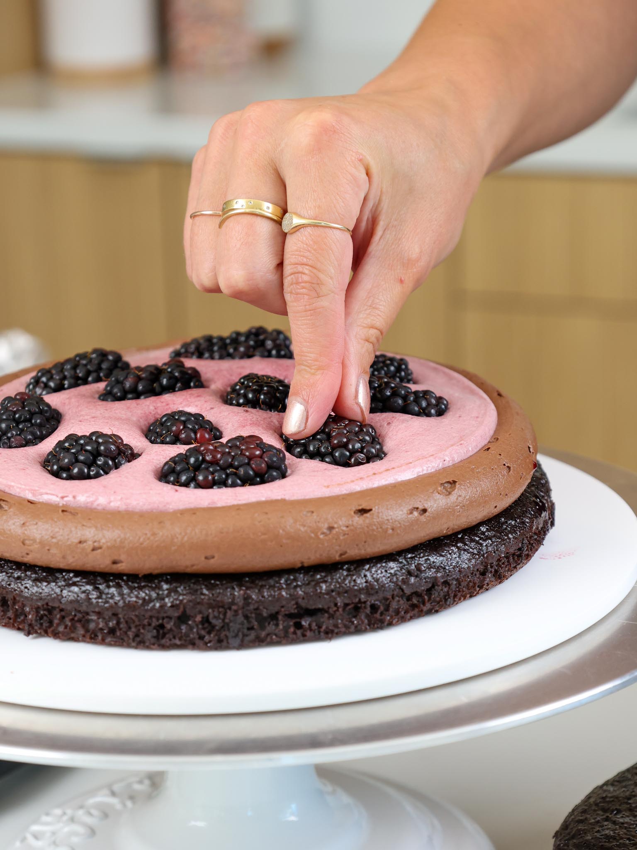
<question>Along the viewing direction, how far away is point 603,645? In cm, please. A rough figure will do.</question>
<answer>41</answer>
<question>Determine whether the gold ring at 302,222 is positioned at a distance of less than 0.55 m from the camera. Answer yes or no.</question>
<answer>yes</answer>
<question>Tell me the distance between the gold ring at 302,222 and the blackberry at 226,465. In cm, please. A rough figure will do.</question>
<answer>7</answer>
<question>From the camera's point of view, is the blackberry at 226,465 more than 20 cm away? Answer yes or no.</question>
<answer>yes</answer>
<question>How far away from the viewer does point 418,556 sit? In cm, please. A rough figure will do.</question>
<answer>42</answer>
